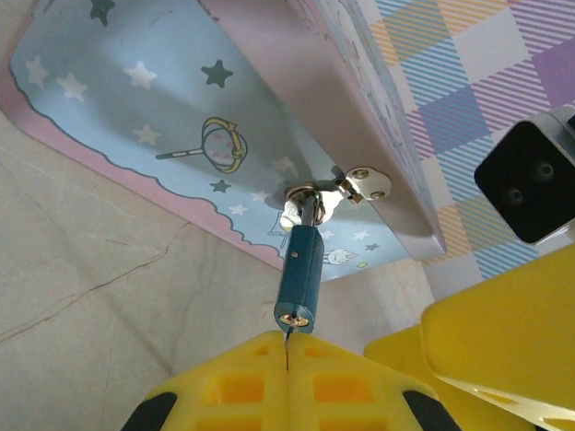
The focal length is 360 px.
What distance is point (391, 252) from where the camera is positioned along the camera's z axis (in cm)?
16.2

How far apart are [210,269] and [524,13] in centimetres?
67.1

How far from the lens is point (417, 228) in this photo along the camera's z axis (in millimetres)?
145

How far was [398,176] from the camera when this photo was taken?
11.5cm

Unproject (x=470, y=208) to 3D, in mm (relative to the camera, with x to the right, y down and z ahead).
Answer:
(308, -12, 609)

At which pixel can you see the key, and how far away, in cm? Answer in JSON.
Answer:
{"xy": [287, 338], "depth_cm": 8.7}

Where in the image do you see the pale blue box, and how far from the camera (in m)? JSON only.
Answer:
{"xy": [160, 106], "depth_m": 0.093}

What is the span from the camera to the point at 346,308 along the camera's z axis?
0.241m

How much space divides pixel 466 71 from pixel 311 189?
23.67 inches

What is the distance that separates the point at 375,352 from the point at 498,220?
22.33 inches

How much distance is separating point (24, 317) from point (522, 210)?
177mm

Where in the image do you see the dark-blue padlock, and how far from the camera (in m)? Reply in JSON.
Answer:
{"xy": [299, 269], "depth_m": 0.102}

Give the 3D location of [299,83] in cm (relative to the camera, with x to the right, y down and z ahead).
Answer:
(0.3, -2.9, 8.1)

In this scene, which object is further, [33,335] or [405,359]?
[405,359]

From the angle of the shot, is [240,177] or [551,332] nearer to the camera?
[551,332]

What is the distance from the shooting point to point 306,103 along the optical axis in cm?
8.6

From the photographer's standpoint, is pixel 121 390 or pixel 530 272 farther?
pixel 121 390

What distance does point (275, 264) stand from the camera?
0.569ft

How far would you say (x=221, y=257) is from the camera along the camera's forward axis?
144 mm

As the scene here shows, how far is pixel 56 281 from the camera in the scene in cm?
8.6
